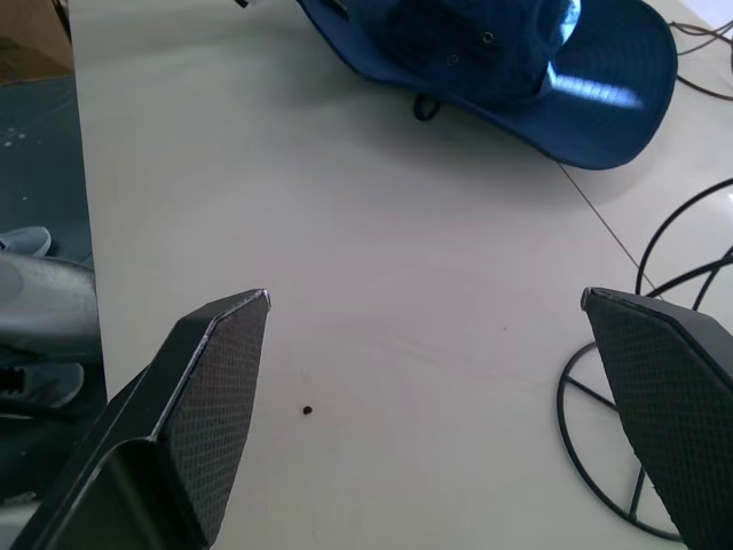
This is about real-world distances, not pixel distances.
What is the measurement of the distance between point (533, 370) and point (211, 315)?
0.858 ft

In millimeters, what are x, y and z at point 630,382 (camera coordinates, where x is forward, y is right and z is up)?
(85, 51, -21)

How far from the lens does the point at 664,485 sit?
0.245 ft

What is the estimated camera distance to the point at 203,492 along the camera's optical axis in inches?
2.60

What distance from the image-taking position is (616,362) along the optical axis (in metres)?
0.091

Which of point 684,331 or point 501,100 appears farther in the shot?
point 501,100

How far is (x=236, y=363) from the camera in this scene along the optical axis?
8.0 cm

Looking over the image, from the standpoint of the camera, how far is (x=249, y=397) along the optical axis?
86mm

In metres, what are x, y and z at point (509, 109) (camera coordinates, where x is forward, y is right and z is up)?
(0.392, 0.129, 0.144)

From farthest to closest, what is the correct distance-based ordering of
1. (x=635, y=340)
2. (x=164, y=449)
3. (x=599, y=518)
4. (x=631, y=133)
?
1. (x=631, y=133)
2. (x=599, y=518)
3. (x=635, y=340)
4. (x=164, y=449)

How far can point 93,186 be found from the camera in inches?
12.92

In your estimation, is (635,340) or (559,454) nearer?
(635,340)

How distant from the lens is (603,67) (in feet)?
1.341

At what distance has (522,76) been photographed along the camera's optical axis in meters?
0.369

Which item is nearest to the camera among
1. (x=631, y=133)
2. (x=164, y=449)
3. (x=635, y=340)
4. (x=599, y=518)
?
(x=164, y=449)

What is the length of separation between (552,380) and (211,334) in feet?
0.890

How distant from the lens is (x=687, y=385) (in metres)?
0.068

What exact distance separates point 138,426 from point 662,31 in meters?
0.508

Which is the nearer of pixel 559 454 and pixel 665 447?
pixel 665 447

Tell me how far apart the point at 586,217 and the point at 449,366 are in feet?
0.636

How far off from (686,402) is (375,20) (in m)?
0.383

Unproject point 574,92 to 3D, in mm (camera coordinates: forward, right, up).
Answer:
(404, 193, 165)

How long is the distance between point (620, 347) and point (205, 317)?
7.9cm
